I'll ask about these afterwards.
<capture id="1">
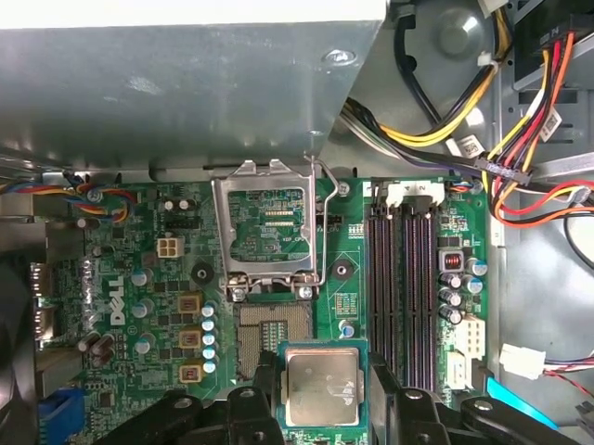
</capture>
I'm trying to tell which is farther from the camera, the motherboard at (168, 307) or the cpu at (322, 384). the motherboard
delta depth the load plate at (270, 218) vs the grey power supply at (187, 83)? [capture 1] 11.6 cm
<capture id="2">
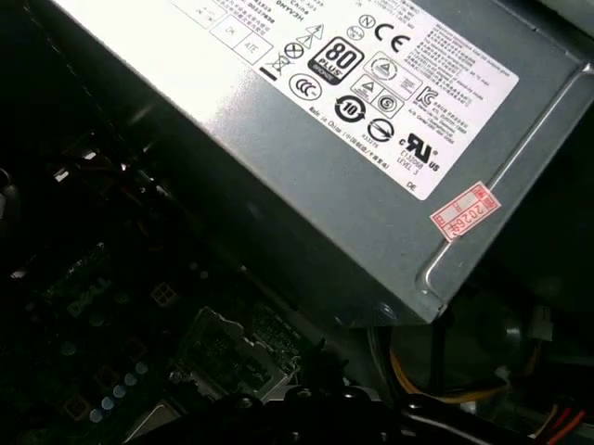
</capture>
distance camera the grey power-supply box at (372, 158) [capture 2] 7.5 cm
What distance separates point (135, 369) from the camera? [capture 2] 17.9 cm
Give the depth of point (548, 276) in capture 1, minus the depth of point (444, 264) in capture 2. 14.8 cm
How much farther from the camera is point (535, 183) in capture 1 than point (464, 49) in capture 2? 10.2 cm
